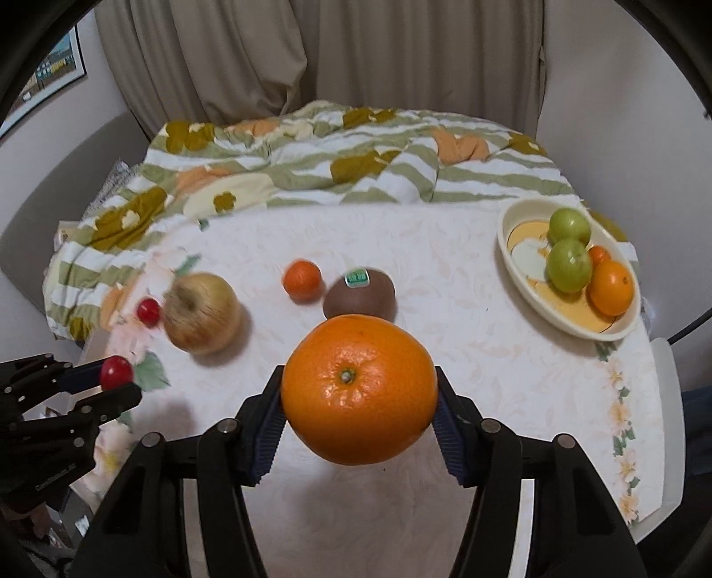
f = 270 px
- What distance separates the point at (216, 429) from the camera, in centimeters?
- 6.9 cm
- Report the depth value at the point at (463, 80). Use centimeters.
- 91.1 cm
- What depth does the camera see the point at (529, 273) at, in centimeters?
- 24.1 cm
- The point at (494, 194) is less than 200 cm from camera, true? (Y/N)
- Y
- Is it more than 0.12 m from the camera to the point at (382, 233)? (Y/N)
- Y
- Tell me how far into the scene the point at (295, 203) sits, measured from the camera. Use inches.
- 25.0 in
